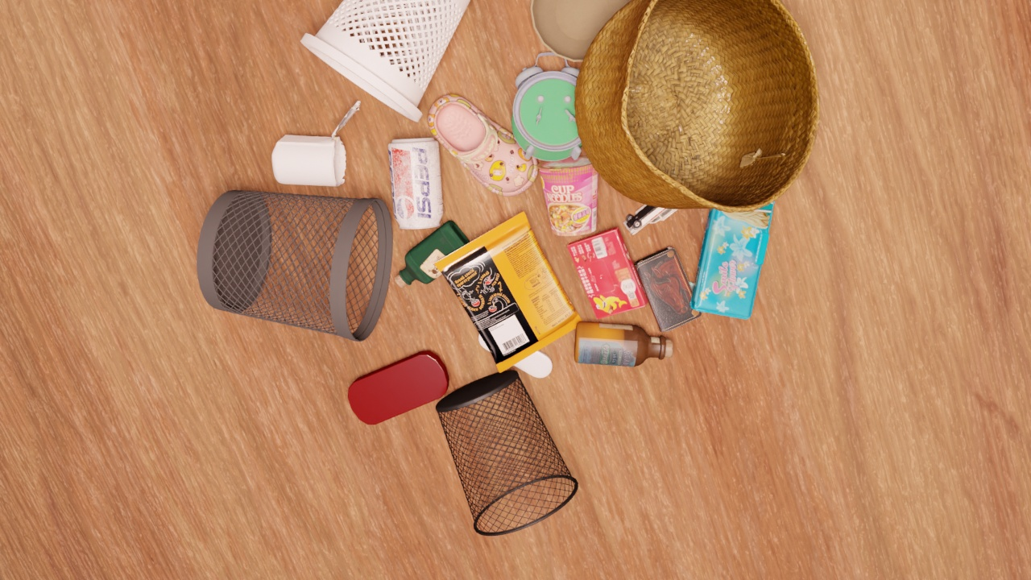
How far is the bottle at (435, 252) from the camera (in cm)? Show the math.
Opposite edges: (398, 284), (462, 231)
True size parallel to the image plane ~ 13.4 cm
Size in the image = sqrt((462 - 398)**2 + (284 - 231)**2) = 83 px
Focal length ~ 740 px
Depth = focal length * true size / size in the image = 740 * 13.4 / 83 = 119.5 cm
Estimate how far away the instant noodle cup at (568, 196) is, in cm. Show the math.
Opposite edges: (568, 159), (568, 236)
True size parallel to the image plane ~ 11.9 cm
Size in the image = 236 - 159 = 77 px
Depth = focal length * true size / size in the image = 740 * 11.9 / 77 = 114.4 cm
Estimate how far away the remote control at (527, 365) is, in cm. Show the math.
Opposite edges: (480, 345), (553, 365)
True size parallel to the image plane ~ 12.6 cm
Size in the image = sqrt((553 - 480)**2 + (365 - 345)**2) = 76 px
Depth = focal length * true size / size in the image = 740 * 12.6 / 76 = 122.7 cm
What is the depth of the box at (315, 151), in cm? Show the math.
Opposite edges: (276, 180), (360, 100)
True size parallel to the image plane ~ 17.9 cm
Size in the image = sqrt((360 - 276)**2 + (180 - 100)**2) = 116 px
Depth = focal length * true size / size in the image = 740 * 17.9 / 116 = 114.2 cm
